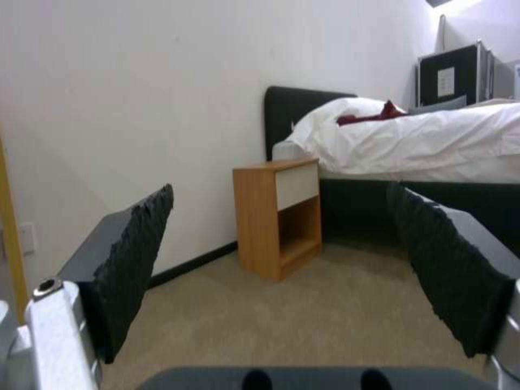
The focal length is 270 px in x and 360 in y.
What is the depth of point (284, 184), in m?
1.335
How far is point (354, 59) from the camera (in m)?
2.760
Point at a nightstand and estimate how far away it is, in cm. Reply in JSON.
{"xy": [277, 193], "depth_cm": 129.7}
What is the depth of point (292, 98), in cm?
206.3
